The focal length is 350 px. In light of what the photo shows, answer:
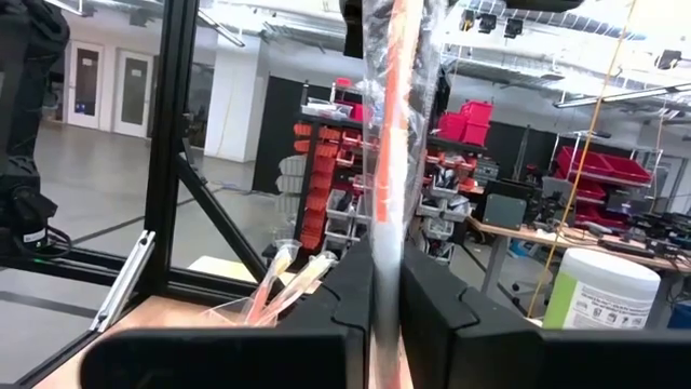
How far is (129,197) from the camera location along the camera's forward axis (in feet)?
11.653

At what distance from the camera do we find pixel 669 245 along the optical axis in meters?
2.209

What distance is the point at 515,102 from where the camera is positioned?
15.677ft

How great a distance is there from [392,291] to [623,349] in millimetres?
59

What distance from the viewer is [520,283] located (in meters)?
3.287

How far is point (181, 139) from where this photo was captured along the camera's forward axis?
20.55 inches

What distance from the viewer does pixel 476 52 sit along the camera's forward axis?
438.0cm

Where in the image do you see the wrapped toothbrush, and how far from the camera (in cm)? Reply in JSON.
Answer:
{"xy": [385, 254], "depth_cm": 9.3}

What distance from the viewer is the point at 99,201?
3319 millimetres

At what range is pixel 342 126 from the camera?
2338mm

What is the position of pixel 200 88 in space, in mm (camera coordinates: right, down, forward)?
(-2053, -1506, 4817)

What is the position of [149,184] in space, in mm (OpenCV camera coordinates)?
(-303, -18, 528)

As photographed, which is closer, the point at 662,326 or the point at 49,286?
the point at 49,286

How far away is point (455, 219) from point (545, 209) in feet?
2.519

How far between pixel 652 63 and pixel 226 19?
5.305 meters

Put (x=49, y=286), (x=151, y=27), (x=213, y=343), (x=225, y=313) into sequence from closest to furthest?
(x=213, y=343), (x=225, y=313), (x=49, y=286), (x=151, y=27)

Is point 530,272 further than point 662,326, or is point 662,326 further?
point 530,272

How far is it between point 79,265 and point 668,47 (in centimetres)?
546.1
